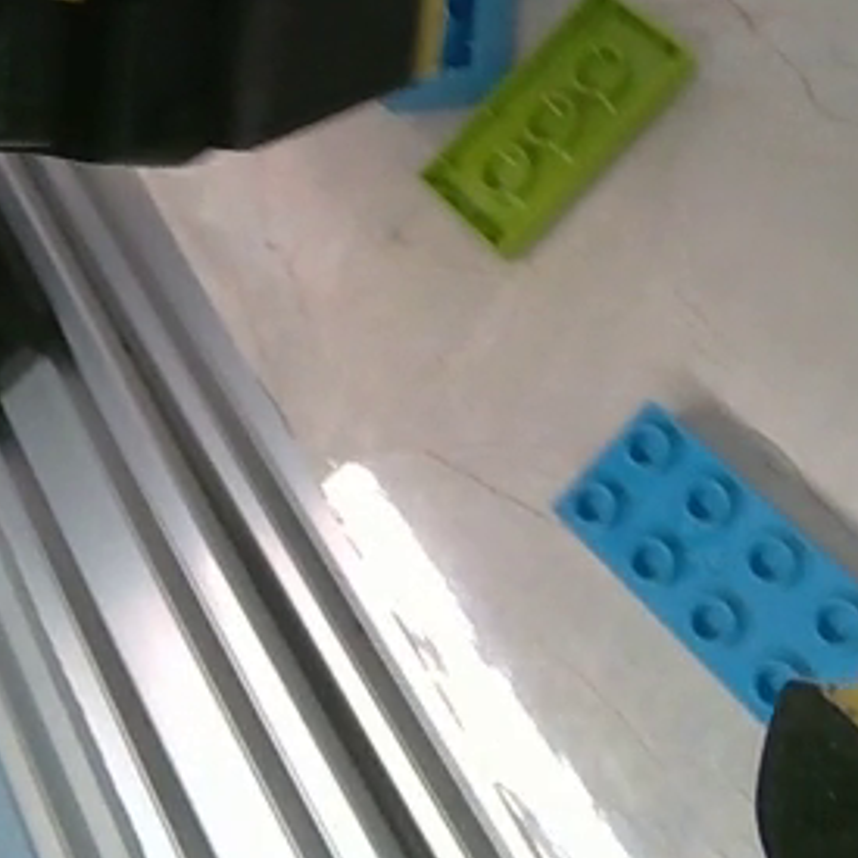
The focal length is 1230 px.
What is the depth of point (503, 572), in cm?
28.0
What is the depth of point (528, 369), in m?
0.29
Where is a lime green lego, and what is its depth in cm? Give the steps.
Pixel: (600, 79)
Endpoints: (466, 216), (651, 26)
Apparent size = sqrt((651 - 466)^2 + (216 - 26)^2) = 265 px
Real size ≈ 6.1 cm
Distance from the camera = focal length * real size / apparent size = 1230 * 6.1 / 265 = 28.3 cm
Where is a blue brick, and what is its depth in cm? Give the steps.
Pixel: (759, 603)
Endpoints: (668, 627), (780, 515)
Apparent size = sqrt((780 - 668)^2 + (627 - 515)^2) = 158 px
Real size ≈ 3.1 cm
Distance from the camera = focal length * real size / apparent size = 1230 * 3.1 / 158 = 24.1 cm
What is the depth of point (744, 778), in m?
0.24
